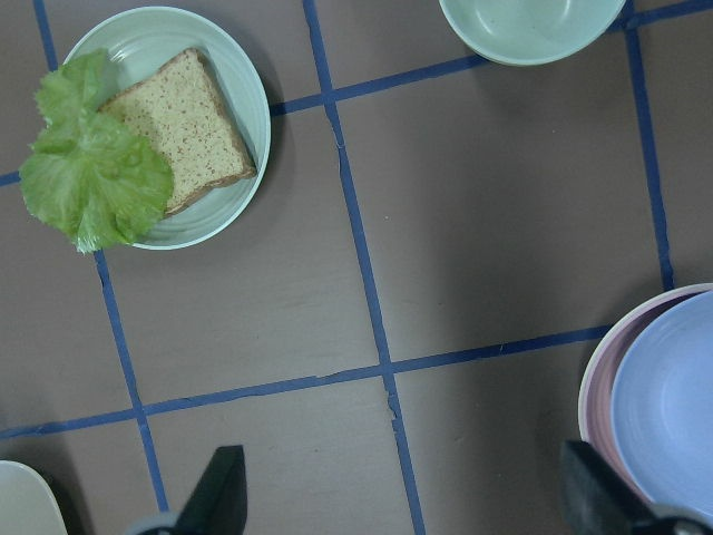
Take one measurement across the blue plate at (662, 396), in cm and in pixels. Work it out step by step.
True size: about 16.1 cm
Edges: (662, 314), (662, 503)
Size in the image = 503 - 314 = 189 px
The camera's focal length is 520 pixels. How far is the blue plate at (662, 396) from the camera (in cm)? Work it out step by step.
Depth = focal length * true size / size in the image = 520 * 16.1 / 189 = 44.3 cm
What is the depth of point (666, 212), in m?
0.416
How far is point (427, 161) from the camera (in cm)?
43.6
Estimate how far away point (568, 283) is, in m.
0.432
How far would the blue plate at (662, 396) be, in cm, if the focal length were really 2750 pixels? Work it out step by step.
Depth = focal length * true size / size in the image = 2750 * 16.1 / 189 = 234.3 cm
